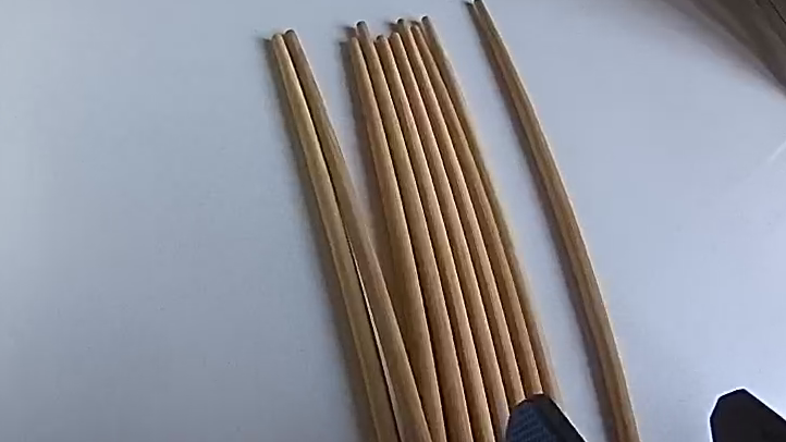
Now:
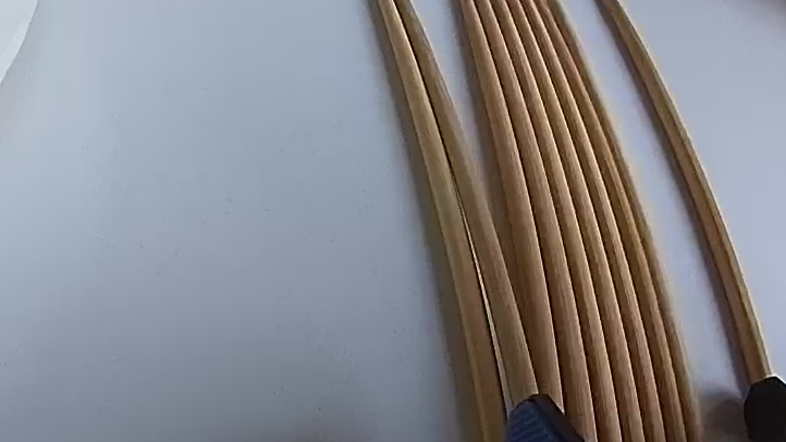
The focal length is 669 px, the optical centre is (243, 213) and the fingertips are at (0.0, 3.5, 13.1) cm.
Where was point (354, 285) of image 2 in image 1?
[265, 323]
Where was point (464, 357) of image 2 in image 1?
[358, 376]
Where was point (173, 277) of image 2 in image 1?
[120, 325]
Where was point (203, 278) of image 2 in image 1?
[144, 325]
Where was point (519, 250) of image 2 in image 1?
[402, 281]
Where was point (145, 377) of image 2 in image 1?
[102, 410]
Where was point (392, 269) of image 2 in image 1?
[296, 306]
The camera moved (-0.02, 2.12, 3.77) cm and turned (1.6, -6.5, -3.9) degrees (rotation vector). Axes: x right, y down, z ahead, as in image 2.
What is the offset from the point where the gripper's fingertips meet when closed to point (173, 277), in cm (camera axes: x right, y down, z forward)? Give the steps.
In image 1: (120, 325)
Lens distortion: small
Without the rotation = (120, 325) rotated by (-1.6, 6.5, 3.9) degrees = (189, 336)
Disparity in y = 336 - 277 = 59 px
Pixels from centre = 336 - 213 = 123 px
Depth = (focal length * move down - pixels from centre * move ahead) / disparity = (669 * 2.12 - 123 * 3.77) / 59 = (1418.28 - 463.71) / 59 = 954.57 / 59 = 16.2 cm
Right of the camera = (x - centre x) * depth / focal length = (173 - 243) * 16.2 / 669 = -1.7 cm
Down from the camera = (y - centre y) * depth / focal length = (277 - 213) * 16.2 / 669 = 1.5 cm
Offset = (right, down, depth) - fingertips = (-1.7, 1.5, 16.2) - (0.0, 3.5, 13.1) = (-1.7, -2.0, 3.1) cm
Between the fingers? no
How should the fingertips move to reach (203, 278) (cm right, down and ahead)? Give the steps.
In image 1: (144, 325)
Lens distortion: small
Without the rotation = (144, 325) rotated by (-1.6, 6.5, 3.9) degrees = (212, 339)
Disparity in y = 339 - 278 = 61 px
Pixels from centre = 339 - 213 = 126 px
Depth = (focal length * move down - pixels from centre * move ahead) / disparity = (669 * 2.12 - 126 * 3.77) / 61 = (1418.28 - 475.02) / 61 = 943.26 / 61 = 15.5 cm
Right of the camera = (x - centre x) * depth / focal length = (203 - 243) * 15.5 / 669 = -0.9 cm
Down from the camera = (y - centre y) * depth / focal length = (278 - 213) * 15.5 / 669 = 1.5 cm
Offset = (right, down, depth) - fingertips = (-0.9, 1.5, 15.5) - (0.0, 3.5, 13.1) = (-0.9, -2.0, 2.4) cm
Between the fingers? no
